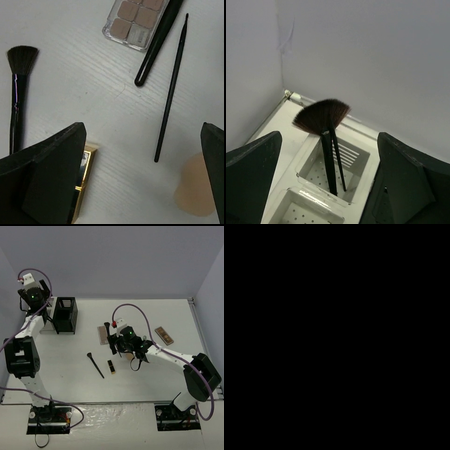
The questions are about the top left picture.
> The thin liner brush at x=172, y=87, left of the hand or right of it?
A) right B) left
A
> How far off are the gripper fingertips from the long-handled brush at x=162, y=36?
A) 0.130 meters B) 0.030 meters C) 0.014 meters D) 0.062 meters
A
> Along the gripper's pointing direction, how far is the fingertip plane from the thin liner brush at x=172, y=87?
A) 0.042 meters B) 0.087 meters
B
